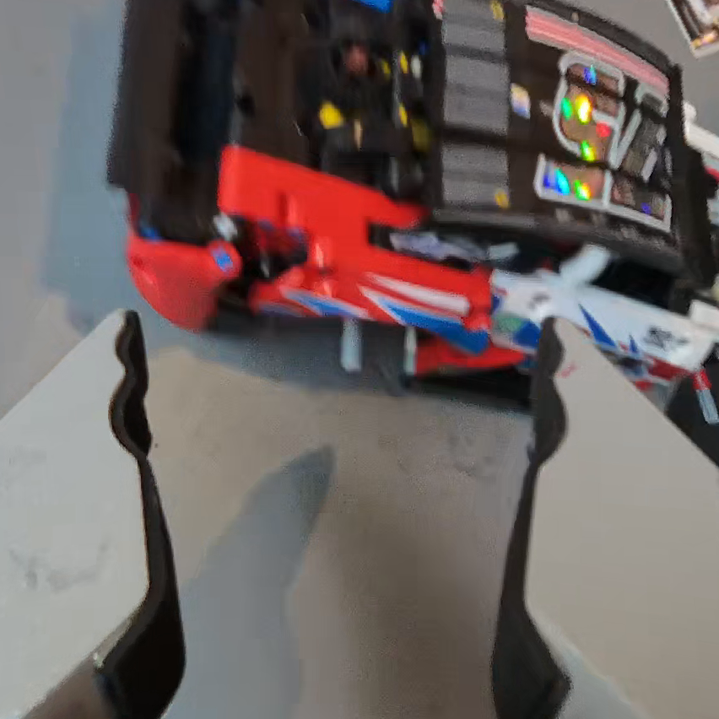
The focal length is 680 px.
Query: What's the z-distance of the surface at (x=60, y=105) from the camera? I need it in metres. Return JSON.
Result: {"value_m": 0.191}
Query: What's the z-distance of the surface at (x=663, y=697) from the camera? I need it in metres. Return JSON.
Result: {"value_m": 0.064}
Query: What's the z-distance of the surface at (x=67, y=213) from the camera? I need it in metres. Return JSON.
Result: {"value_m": 0.185}
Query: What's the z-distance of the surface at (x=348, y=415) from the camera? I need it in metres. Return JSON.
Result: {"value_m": 0.215}
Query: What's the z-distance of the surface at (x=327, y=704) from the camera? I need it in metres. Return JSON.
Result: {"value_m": 0.189}
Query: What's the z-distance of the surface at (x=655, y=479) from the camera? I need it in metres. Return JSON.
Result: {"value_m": 0.090}
